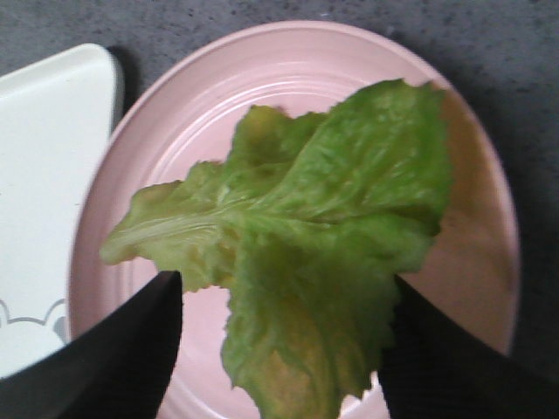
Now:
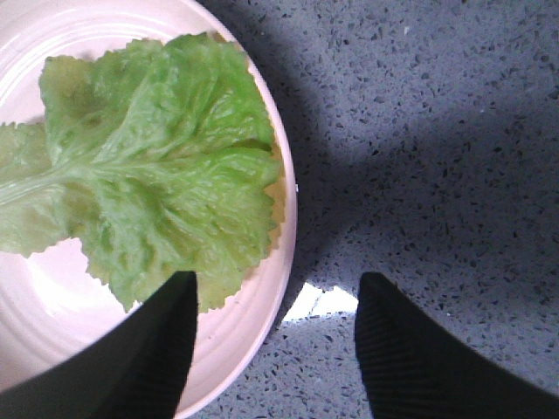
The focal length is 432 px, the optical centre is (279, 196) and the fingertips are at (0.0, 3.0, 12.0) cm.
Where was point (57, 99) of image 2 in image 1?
[244, 143]
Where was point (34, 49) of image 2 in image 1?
[239, 94]
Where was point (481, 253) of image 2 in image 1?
out of view
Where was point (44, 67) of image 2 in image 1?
[245, 113]
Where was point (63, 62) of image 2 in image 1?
[264, 112]
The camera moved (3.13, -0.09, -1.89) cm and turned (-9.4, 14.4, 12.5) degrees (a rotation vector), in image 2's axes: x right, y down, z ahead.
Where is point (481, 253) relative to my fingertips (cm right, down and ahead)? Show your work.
In image 1: out of view, so can't triangulate
Depth by eye ≈ 17.0 cm
Right of the camera = (x − centre x) × depth ÷ focal length = (481 − 279) × 17.0 ÷ 432 = 7.9 cm
Down from the camera = (y − centre y) × depth ÷ focal length = (253 − 196) × 17.0 ÷ 432 = 2.2 cm
From the fingertips = (right, down, depth) − fingertips = (7.9, 2.2, 17.0) − (0.0, 3.0, 12.0) = (7.9, -0.8, 5.0) cm
If I closed now, would that point be between the fingertips? no
